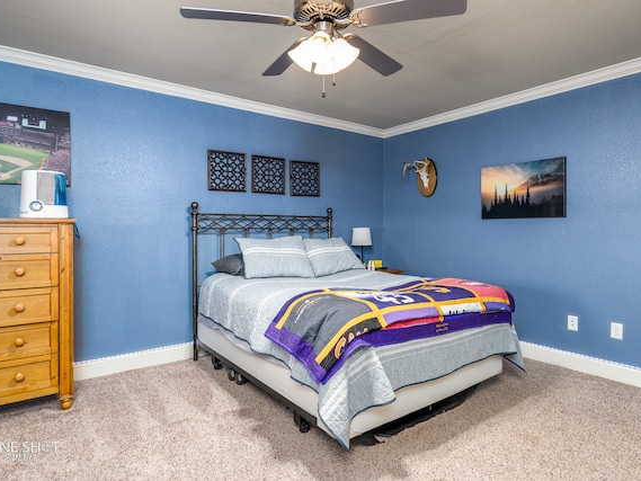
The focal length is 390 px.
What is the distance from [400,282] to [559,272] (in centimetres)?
149

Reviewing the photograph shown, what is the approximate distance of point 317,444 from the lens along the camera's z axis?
210cm

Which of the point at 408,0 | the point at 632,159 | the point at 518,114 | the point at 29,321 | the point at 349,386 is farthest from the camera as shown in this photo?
the point at 518,114

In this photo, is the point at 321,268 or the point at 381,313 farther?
the point at 321,268

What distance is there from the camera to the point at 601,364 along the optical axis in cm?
306

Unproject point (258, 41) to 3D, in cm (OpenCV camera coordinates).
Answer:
(-41, -134, 260)

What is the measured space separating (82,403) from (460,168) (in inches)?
154

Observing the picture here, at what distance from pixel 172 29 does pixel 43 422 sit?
2.54m

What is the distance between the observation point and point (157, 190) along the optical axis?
3.39m

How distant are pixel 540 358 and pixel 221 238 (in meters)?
3.15

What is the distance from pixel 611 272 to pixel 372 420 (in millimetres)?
2377

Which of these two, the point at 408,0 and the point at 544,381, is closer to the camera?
the point at 408,0

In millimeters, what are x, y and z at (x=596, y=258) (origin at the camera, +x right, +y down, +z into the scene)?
(2245, 147, 3102)

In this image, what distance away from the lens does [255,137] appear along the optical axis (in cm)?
394

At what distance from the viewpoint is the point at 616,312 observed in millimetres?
2996

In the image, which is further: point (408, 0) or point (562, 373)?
point (562, 373)

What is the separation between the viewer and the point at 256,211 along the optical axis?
3.97 metres

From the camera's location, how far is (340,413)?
71.2 inches

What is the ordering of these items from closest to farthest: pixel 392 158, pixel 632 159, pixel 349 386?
pixel 349 386
pixel 632 159
pixel 392 158

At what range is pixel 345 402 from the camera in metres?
1.81

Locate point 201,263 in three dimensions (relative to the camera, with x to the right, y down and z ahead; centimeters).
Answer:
(-111, 21, 362)

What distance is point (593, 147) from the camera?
3.12 m

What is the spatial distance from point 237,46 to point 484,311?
8.07ft
